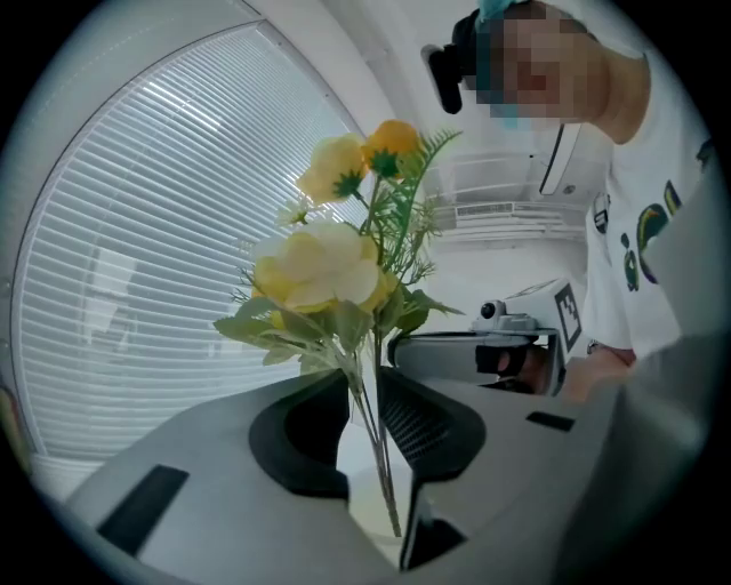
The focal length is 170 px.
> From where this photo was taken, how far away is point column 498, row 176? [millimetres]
About 1779 mm
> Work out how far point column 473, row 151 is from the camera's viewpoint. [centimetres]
About 161 cm
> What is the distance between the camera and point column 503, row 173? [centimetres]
About 169 cm
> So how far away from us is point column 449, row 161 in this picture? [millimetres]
About 1884 mm
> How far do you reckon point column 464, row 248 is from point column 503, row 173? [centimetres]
About 145 cm
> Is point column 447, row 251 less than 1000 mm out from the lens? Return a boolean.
False
